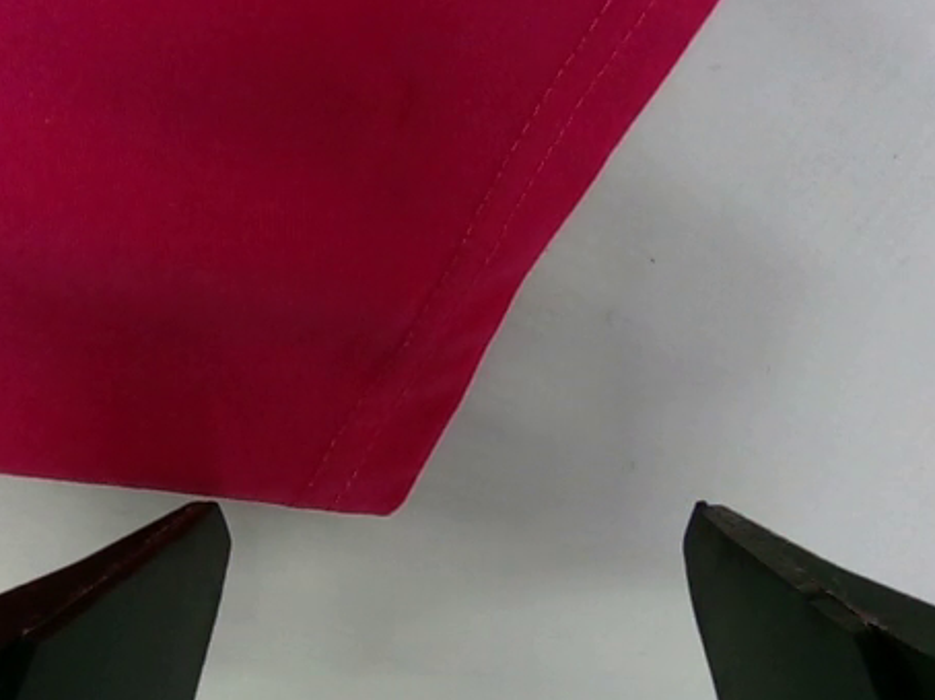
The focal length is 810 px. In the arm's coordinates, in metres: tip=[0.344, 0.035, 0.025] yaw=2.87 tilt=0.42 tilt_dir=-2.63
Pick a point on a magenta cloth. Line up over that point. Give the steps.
Magenta cloth: pixel (180, 204)
Where the gripper would land: (425, 468)
Gap right in the picture ≈ -0.037 m
Gap up in the picture ≈ 0.058 m
Picture right, in the arm's axes = (cos(yaw), sin(yaw)) = (cos(2.87), sin(2.87)) = (-0.963, 0.268)
Picture up, in the arm's axes = (-sin(yaw), cos(yaw)) = (-0.268, -0.963)
Move = gap right * picture right + gap up * picture up = -0.037 * (-0.963, 0.268) + 0.058 * (-0.268, -0.963) = (0.020, -0.066) m
New position = tip + move = (0.344, 0.035) + (0.020, -0.066) = (0.364, -0.031) m
Length of the move = sqrt(0.020^2 + (-0.066)^2) = 0.069 m
Already lined up (within 0.02 m)? 0.069 >= 0.02, so no
